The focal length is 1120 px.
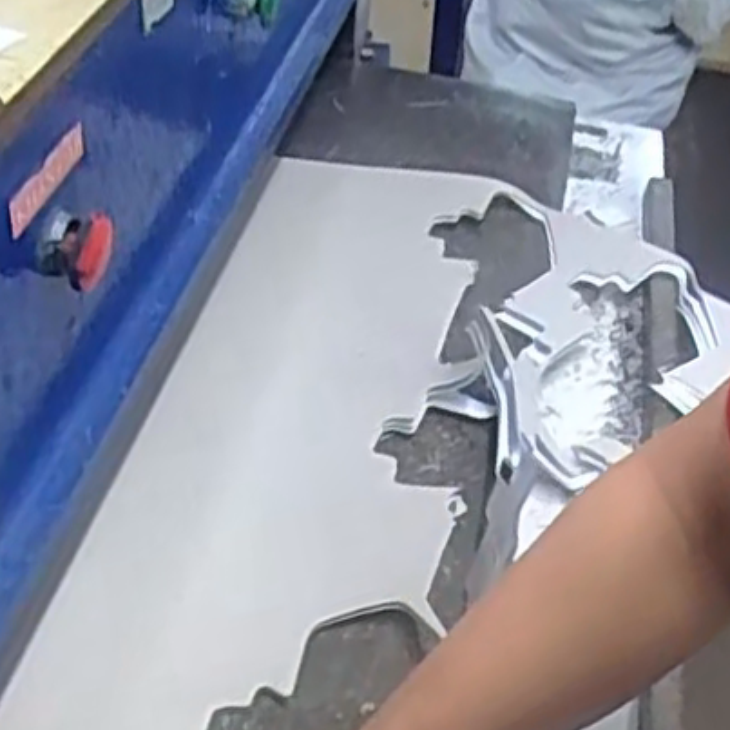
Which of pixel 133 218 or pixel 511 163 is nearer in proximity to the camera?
pixel 133 218

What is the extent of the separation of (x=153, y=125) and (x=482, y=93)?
651 mm

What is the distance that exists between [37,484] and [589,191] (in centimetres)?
74.4

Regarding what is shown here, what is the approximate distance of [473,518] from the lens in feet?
2.528

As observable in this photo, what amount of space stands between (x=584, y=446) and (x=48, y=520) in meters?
0.424

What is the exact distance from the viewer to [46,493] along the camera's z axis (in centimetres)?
58.3

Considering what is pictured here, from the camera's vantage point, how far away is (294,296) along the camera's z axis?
100.6 cm

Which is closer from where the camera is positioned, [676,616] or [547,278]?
[676,616]

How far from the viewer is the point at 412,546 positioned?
745 mm

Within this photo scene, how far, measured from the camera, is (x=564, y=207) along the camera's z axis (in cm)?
110.6

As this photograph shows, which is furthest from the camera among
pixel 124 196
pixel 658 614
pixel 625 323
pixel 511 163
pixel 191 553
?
pixel 511 163

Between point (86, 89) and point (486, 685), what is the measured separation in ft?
1.101

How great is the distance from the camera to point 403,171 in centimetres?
109.8

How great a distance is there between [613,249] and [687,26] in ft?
2.529

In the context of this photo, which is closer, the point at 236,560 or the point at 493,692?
the point at 493,692

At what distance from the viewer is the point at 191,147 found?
765mm

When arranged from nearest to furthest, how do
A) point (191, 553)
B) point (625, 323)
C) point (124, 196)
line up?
1. point (124, 196)
2. point (191, 553)
3. point (625, 323)

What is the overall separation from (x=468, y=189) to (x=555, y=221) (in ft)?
0.297

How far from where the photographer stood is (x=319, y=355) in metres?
1.015

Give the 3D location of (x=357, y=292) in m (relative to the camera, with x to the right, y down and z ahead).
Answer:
(-0.007, -0.068, 1.046)

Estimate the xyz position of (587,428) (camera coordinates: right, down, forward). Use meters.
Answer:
(0.175, 0.050, 0.878)

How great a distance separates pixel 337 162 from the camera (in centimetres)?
108.8

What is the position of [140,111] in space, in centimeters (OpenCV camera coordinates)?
(-12.8, -14.5, 64.4)
